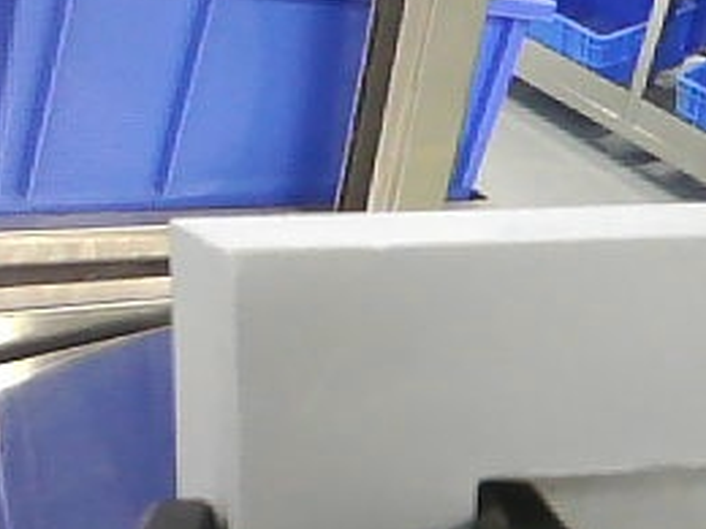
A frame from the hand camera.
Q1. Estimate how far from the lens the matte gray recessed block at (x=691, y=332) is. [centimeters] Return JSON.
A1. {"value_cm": 11.4}

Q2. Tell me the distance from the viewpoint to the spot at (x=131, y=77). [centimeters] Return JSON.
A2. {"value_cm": 81.4}

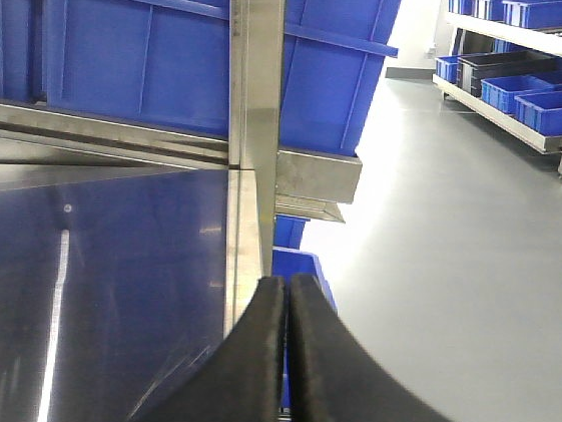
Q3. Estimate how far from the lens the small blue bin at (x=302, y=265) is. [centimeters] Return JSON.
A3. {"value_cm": 124.8}

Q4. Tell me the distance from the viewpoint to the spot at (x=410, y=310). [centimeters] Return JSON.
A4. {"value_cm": 168.7}

